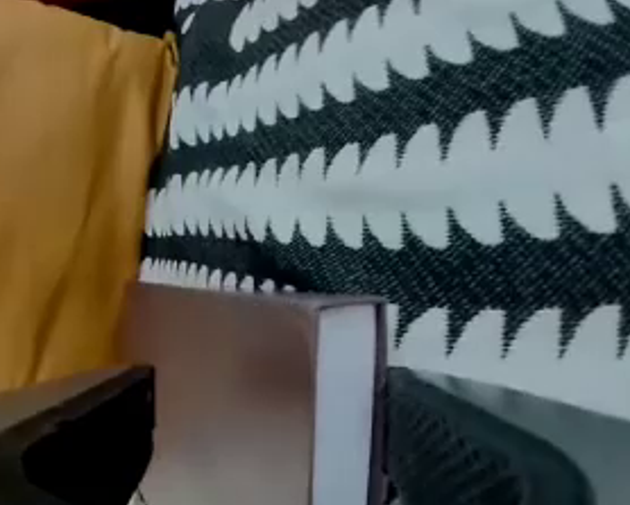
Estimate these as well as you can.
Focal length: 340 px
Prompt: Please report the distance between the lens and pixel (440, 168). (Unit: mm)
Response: Around 129 mm

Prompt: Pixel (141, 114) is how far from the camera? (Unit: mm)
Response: Around 297 mm

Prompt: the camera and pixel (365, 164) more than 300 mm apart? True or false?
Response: False

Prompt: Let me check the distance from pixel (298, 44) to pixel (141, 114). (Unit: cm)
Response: Around 20.1 cm

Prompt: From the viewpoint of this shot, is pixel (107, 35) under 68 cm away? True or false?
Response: True

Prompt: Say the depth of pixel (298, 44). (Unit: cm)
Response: Around 18.4 cm

